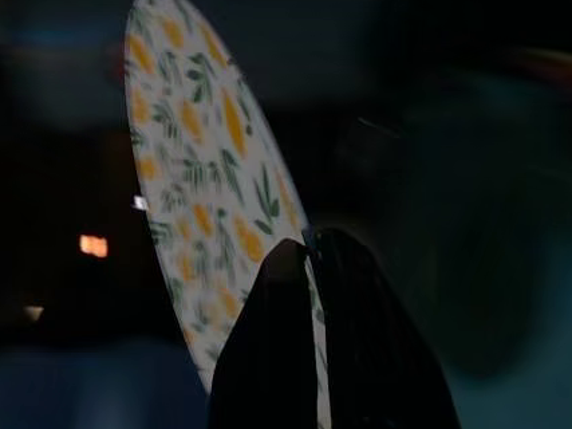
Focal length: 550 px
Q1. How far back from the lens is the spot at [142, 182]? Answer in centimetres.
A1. About 24.1cm from the camera.

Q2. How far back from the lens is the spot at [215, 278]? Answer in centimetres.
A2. About 20.2cm from the camera.

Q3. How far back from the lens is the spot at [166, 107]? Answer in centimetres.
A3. About 19.7cm from the camera.

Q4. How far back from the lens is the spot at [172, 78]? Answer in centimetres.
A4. About 18.4cm from the camera.

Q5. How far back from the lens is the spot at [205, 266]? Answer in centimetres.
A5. About 20.7cm from the camera.

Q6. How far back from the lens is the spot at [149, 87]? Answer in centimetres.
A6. About 20.7cm from the camera.

